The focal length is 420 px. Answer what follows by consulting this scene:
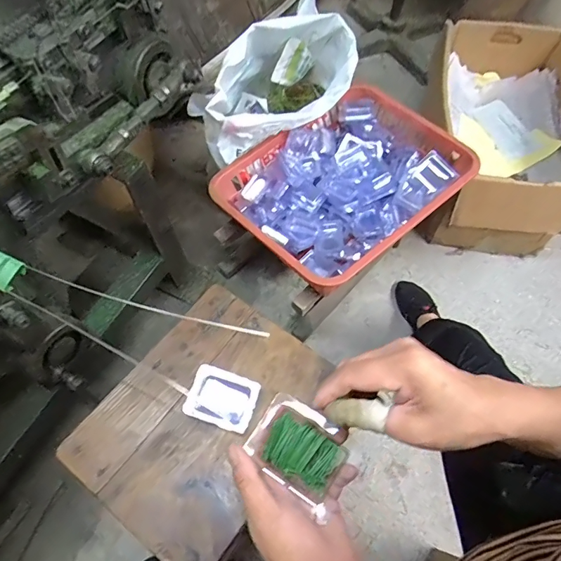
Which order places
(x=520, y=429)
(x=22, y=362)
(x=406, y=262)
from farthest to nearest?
(x=406, y=262) > (x=22, y=362) > (x=520, y=429)

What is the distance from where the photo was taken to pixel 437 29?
138.0 centimetres

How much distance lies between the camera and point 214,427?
552mm

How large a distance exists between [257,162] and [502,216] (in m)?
0.640

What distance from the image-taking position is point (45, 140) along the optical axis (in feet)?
1.936

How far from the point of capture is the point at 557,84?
4.606 ft

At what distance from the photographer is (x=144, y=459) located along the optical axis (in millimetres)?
542

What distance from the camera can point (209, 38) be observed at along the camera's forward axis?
4.887 ft

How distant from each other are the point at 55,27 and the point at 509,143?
4.509 ft

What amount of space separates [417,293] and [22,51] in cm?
99.2

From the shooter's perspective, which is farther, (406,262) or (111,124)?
(406,262)

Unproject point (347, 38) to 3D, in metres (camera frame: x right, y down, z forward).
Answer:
(0.151, -0.545, 0.953)

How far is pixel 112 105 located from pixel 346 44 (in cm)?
56.4

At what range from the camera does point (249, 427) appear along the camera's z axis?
21.66 inches

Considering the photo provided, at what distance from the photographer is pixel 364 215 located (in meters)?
1.005

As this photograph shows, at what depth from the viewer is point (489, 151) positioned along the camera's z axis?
4.520 feet

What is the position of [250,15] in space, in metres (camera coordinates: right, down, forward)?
(-0.120, -1.068, 1.703)

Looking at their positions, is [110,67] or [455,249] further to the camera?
[455,249]

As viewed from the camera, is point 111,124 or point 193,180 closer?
point 111,124

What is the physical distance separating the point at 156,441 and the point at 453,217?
2.979 ft

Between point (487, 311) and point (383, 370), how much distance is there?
3.417 feet

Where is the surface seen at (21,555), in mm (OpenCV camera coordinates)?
(-526, 559, 859)

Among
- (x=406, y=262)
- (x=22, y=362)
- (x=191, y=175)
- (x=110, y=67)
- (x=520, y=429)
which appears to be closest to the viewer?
(x=520, y=429)
